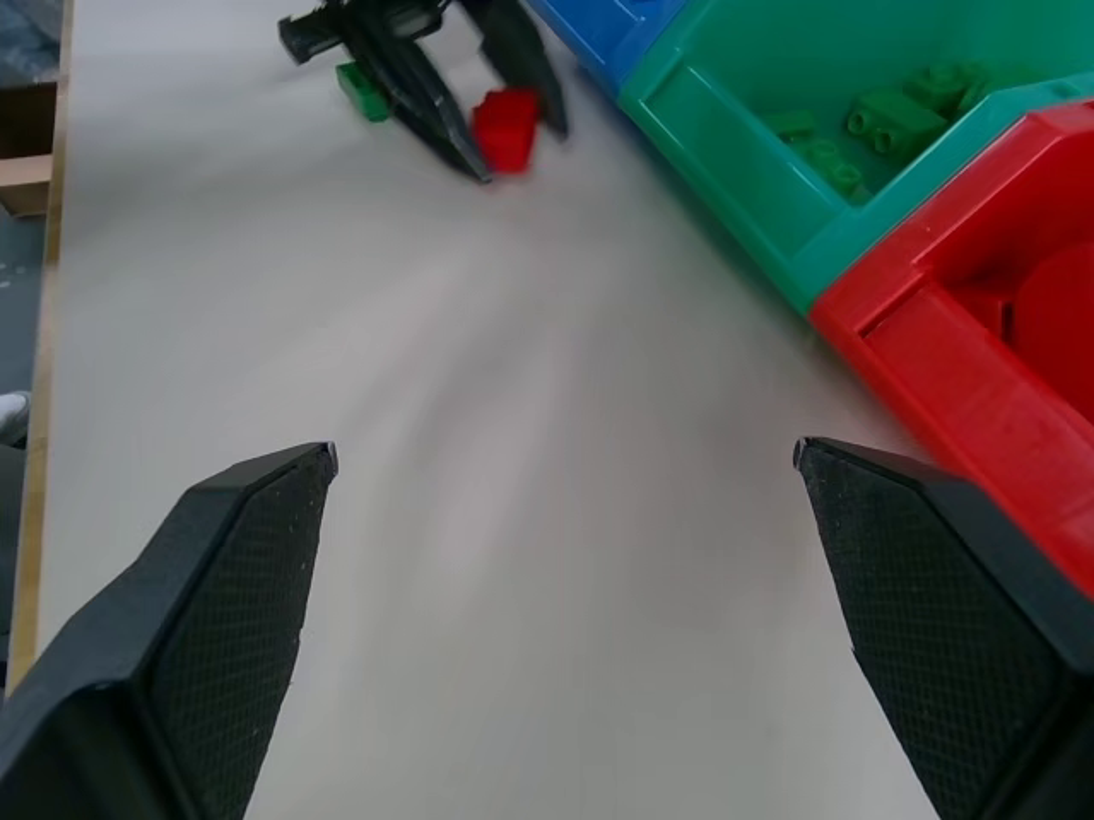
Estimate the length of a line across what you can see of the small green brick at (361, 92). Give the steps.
Actual size ≈ 3.0 cm
Edge pixels: (338, 65), (385, 118)
Size in the image = √((385 − 338)² + (118 − 65)²) = 71 px
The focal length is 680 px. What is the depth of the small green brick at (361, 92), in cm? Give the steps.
Distance from the camera = focal length × actual size / size in the image = 680 × 3.0 / 71 = 28.7 cm
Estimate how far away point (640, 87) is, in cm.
24.6
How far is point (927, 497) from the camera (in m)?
0.073
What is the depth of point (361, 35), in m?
0.256
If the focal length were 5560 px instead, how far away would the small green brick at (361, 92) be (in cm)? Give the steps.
Distance from the camera = focal length × actual size / size in the image = 5560 × 3.0 / 71 = 234.9 cm
